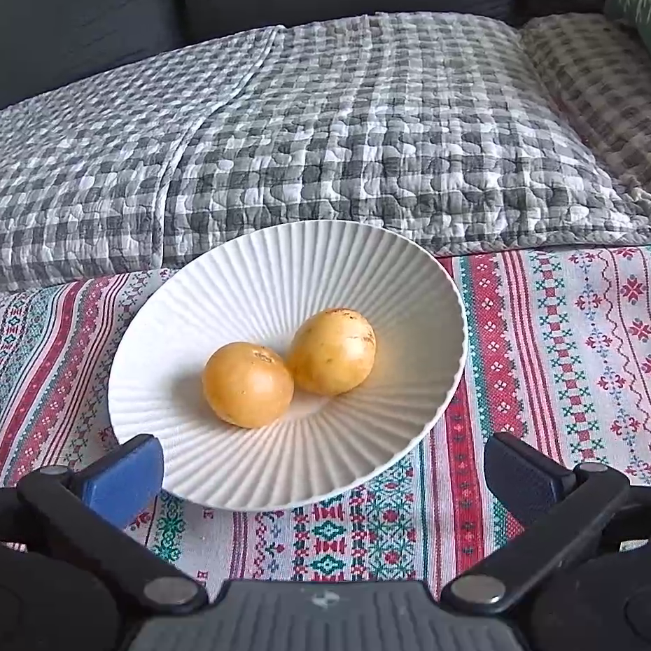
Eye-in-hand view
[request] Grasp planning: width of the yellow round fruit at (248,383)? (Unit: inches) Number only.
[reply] 1.8
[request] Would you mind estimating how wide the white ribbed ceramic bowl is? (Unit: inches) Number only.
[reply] 8.0
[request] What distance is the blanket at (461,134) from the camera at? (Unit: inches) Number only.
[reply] 14.8
